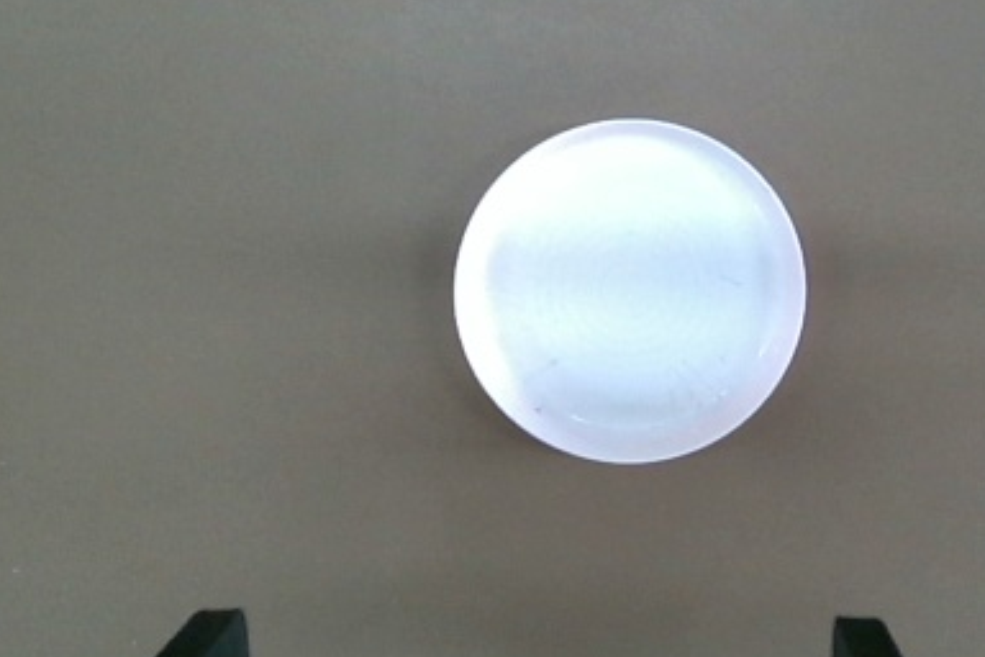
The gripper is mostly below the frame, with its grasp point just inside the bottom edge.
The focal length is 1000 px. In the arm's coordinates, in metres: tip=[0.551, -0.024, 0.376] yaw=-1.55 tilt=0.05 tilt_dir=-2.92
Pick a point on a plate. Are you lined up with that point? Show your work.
Plate: at (627, 273)
Where the gripper would land: (579, 272)
Offset right in the picture ≈ 0.026 m
Offset up in the picture ≈ -0.002 m
Picture right, in the arm's axes = (cos(yaw), sin(yaw)) = (cos(-1.55), sin(-1.55)) = (0.021, -1.000)
Picture up, in the arm's axes = (-sin(yaw), cos(yaw)) = (1.000, 0.021)
Move = offset right × picture right + offset up × picture up = 0.026 × (0.021, -1.000) + (-0.002) × (1.000, 0.021) = (-0.001, -0.026) m
New position = tip + move = (0.551, -0.024) + (-0.001, -0.026) = (0.550, -0.050) m
Distance to move = √((-0.001)² + (-0.026)²) = 0.026 m
Lined up (within 0.02 m)? 0.026 ≥ 0.02, so no
